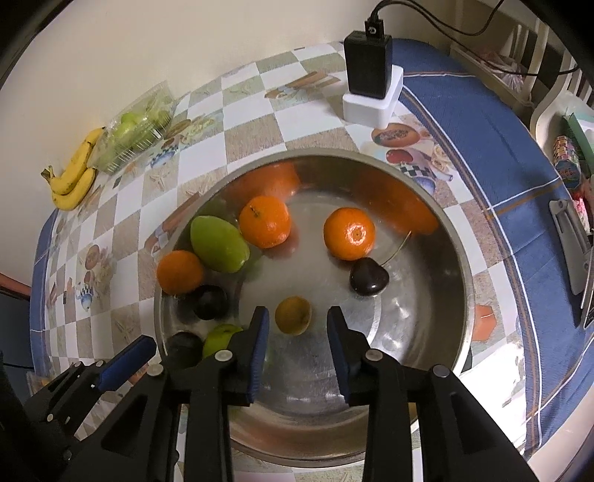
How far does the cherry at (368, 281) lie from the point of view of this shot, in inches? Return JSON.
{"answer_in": 5.7}
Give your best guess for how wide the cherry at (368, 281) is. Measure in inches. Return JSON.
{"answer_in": 1.0}
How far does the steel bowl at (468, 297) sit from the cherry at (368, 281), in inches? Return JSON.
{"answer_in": 2.8}
